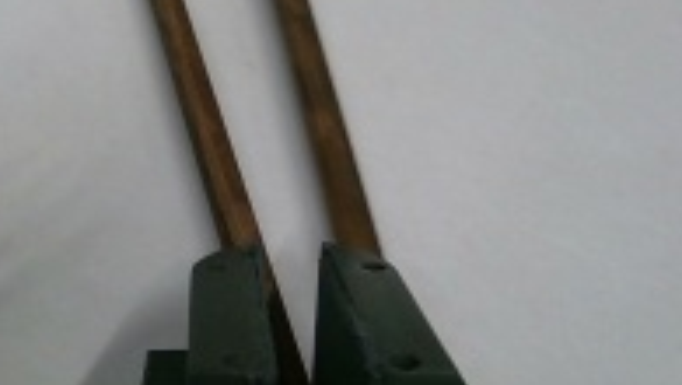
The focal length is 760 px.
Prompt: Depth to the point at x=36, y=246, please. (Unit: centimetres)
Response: approx. 11.1 cm

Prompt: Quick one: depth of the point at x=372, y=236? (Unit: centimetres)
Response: approx. 12.4 cm

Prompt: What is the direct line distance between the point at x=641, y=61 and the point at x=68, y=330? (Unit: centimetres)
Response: approx. 11.8 cm

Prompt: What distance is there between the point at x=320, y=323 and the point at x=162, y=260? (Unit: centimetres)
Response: approx. 3.4 cm

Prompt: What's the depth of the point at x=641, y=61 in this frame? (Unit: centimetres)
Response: approx. 15.8 cm

